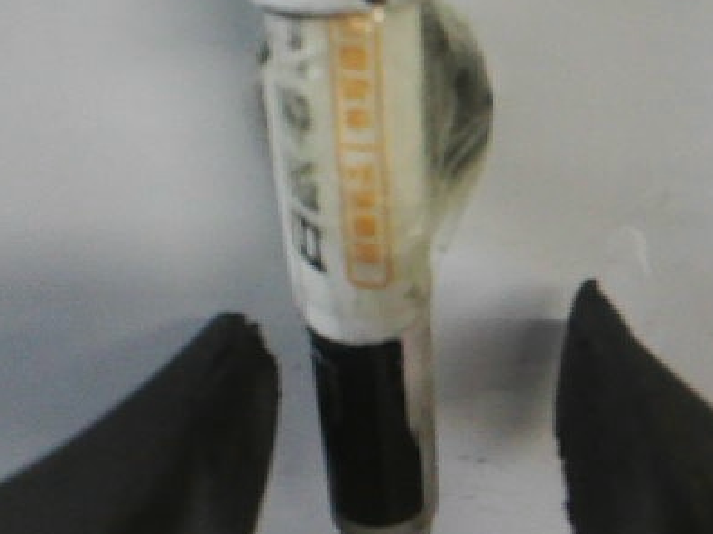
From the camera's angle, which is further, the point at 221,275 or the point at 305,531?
the point at 305,531

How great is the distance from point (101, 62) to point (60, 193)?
2.3cm

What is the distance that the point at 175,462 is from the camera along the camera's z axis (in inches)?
3.47

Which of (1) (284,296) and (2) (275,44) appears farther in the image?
(1) (284,296)

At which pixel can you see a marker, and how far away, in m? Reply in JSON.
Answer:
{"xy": [358, 303], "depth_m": 0.100}

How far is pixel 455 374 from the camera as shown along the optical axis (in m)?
0.145

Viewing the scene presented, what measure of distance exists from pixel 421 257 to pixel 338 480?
33 millimetres

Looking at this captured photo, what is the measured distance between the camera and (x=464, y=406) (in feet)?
0.490

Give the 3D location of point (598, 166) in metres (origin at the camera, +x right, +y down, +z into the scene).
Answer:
(0.033, -0.014, 0.120)

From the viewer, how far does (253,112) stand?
0.399 feet

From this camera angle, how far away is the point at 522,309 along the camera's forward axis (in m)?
0.136

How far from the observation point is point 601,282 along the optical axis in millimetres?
131

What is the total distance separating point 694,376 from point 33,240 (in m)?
0.104

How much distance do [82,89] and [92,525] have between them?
68 millimetres

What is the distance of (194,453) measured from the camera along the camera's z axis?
0.307 feet

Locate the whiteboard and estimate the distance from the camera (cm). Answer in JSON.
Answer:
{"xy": [18, 51], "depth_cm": 12.0}

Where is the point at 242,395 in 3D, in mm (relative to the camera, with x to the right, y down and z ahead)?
(-14, 16, 113)

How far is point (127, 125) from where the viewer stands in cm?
12.5

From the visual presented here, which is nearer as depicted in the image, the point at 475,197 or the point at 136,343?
the point at 475,197
